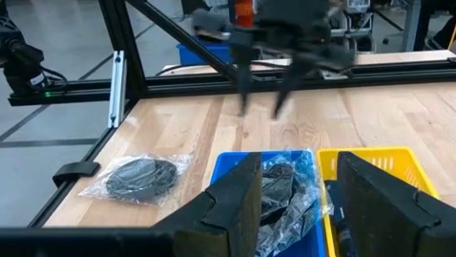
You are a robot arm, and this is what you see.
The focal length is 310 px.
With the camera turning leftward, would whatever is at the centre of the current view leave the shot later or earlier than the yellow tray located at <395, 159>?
later
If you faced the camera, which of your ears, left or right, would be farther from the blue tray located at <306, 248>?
right
